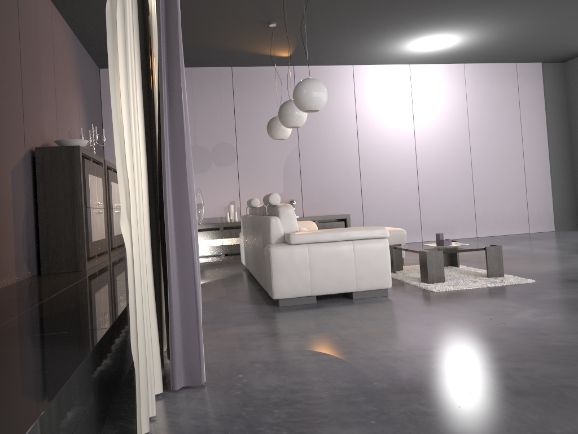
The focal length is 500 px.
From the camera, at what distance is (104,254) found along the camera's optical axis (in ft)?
17.0

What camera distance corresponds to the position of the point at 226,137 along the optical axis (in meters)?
7.87

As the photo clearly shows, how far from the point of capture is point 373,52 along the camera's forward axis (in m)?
7.66

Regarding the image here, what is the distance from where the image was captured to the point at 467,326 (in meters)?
2.81

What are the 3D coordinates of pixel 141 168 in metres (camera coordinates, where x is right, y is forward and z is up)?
(-0.60, 2.04, 0.10)

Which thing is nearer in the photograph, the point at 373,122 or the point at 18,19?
the point at 18,19

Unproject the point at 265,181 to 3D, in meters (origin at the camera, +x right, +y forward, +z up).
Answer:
(-0.38, 7.95, 0.18)

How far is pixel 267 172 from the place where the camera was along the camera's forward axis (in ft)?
26.1

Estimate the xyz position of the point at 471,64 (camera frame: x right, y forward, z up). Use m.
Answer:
(3.15, 8.65, 2.21)

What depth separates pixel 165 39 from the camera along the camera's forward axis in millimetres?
2109

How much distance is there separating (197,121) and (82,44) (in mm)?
1989

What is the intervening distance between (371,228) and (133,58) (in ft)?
8.02

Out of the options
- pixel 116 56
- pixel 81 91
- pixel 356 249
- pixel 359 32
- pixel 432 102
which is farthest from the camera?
pixel 432 102

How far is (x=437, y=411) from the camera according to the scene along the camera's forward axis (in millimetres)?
1717

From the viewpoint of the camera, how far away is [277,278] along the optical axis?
3668 mm

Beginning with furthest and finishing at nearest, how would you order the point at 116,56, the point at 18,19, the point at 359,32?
the point at 359,32 → the point at 18,19 → the point at 116,56

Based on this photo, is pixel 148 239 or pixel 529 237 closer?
pixel 148 239

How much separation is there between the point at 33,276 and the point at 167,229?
2.62 meters

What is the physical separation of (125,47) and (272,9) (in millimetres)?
4321

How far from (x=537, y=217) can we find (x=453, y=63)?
3.07 meters

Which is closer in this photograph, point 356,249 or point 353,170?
point 356,249

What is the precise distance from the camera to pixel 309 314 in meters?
3.38

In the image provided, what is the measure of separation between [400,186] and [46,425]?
7.60 metres
